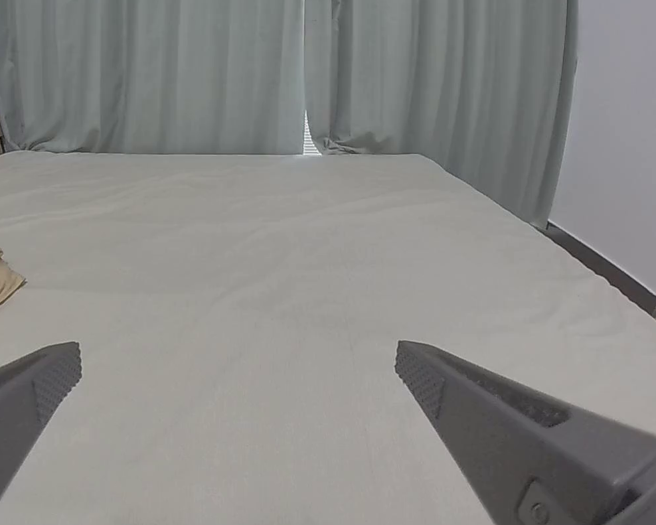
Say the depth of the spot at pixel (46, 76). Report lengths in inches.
That's 39.0 in.
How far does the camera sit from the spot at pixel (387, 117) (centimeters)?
Close to 141.2 cm.
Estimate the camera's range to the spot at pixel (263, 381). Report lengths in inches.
Approximately 17.0 in.
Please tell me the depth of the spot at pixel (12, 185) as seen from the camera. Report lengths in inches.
Roughly 31.8 in from the viewpoint.
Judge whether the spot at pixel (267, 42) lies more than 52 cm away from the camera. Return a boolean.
True
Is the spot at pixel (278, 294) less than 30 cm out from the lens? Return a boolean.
False
